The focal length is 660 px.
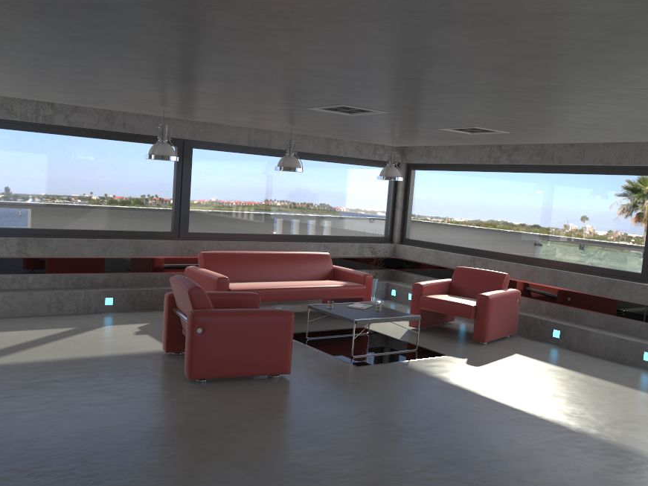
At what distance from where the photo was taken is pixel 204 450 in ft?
14.9

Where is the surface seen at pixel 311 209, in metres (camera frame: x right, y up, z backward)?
(-0.22, 0.57, -11.26)

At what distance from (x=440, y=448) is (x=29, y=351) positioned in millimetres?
4287

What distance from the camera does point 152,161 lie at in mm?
9541

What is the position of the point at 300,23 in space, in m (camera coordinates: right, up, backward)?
(-0.11, 1.05, -3.17)

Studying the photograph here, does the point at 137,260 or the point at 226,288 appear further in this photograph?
the point at 137,260

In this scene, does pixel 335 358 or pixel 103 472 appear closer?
pixel 103 472

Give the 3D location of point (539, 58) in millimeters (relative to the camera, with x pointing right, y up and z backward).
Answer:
(1153, 986, -3585)

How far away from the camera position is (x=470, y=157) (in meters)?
10.8

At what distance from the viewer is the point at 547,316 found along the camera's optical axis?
9461 millimetres

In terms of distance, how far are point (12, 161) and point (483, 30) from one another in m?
7.17

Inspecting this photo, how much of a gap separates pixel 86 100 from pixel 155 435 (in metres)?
3.98

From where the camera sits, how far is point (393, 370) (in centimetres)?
706

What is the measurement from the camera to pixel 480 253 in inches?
425

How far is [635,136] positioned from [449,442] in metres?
3.94

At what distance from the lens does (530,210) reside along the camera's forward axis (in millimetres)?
10085

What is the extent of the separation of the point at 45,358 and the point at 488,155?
717cm

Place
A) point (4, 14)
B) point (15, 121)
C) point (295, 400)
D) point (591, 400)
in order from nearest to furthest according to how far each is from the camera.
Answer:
point (4, 14) → point (295, 400) → point (591, 400) → point (15, 121)

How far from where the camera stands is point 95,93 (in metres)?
6.44

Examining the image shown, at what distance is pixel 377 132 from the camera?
336 inches

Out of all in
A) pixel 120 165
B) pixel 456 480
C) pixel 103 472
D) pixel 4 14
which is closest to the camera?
pixel 4 14

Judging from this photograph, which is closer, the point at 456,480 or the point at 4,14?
the point at 4,14

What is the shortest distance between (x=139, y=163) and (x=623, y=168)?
6635 millimetres
